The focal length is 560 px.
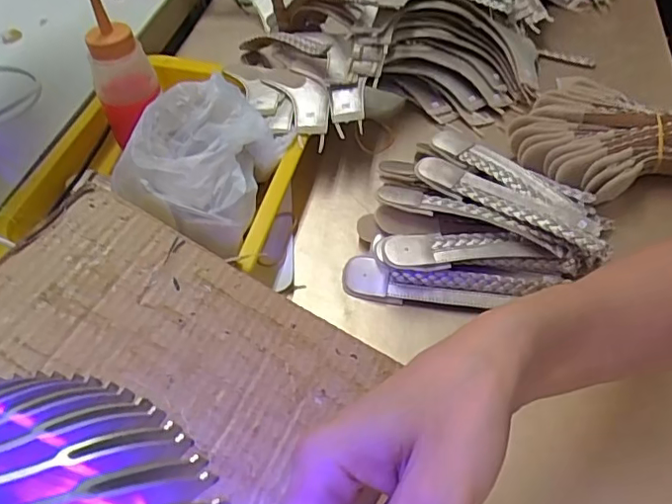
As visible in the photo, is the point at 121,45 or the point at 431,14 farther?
the point at 431,14

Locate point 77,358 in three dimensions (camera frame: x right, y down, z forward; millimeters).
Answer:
(-141, 58, 305)

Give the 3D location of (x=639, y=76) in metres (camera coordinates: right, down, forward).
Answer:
(0.326, -0.188, 0.600)

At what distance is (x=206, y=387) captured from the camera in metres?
0.319

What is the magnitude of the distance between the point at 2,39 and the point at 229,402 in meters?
0.480

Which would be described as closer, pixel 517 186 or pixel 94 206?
pixel 94 206

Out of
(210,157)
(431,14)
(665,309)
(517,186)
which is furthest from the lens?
(431,14)

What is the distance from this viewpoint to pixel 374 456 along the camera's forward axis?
0.633ft

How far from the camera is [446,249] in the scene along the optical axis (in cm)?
40.6

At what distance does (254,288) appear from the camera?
359mm

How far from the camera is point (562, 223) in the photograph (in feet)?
1.341

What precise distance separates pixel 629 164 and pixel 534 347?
0.959 ft

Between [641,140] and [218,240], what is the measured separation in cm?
35.5

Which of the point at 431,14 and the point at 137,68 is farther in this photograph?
the point at 431,14

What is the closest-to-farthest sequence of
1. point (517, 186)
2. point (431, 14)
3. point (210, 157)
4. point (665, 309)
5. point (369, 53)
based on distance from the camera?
point (665, 309), point (210, 157), point (517, 186), point (369, 53), point (431, 14)

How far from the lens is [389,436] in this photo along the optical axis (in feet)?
0.637

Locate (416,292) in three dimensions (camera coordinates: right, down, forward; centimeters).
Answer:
(5.9, 2.9, 40.9)

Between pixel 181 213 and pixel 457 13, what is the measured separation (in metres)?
0.355

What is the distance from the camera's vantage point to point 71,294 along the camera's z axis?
0.322 meters

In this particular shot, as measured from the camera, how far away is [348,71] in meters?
0.482

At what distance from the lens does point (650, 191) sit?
47.9 cm

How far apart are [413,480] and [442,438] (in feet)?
0.056

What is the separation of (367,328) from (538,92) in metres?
0.308
